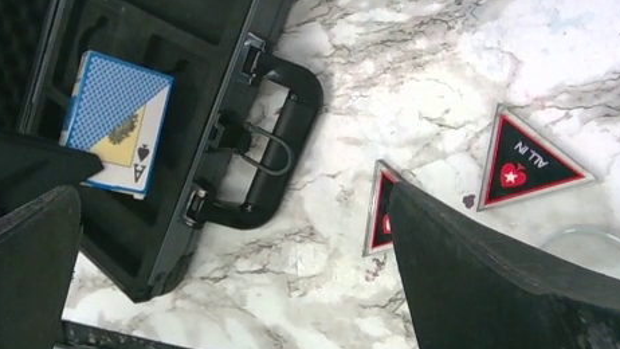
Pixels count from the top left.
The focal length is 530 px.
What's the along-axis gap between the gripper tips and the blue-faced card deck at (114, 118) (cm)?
Approx. 16.3 cm.
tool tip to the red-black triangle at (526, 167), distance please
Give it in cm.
It measures 24.1 cm.
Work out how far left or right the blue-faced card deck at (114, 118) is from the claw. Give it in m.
0.092 m to the left, roughly.
